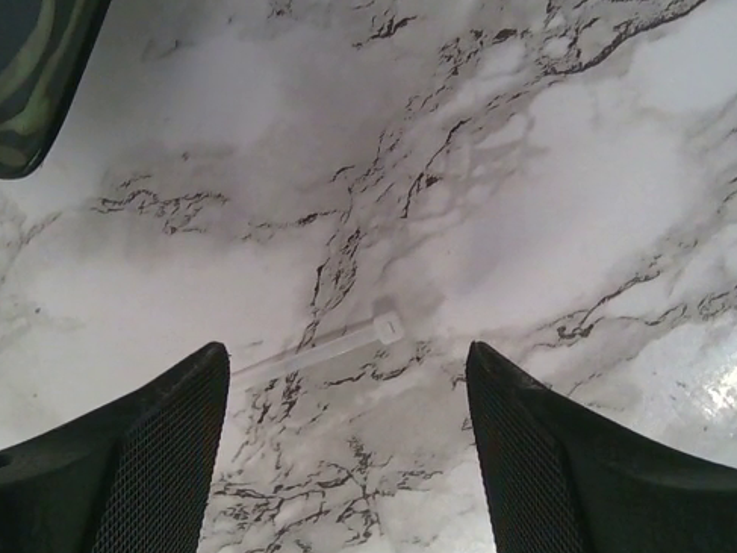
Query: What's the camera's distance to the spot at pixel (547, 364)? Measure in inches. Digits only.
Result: 6.6
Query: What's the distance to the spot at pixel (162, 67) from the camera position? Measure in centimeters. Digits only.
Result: 16.4
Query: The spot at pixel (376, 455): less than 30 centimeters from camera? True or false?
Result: True.
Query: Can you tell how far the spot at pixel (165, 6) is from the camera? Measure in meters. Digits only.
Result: 0.160
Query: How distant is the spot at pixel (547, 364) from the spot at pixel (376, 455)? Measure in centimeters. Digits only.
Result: 5.9
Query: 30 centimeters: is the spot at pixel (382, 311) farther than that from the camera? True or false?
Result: False.
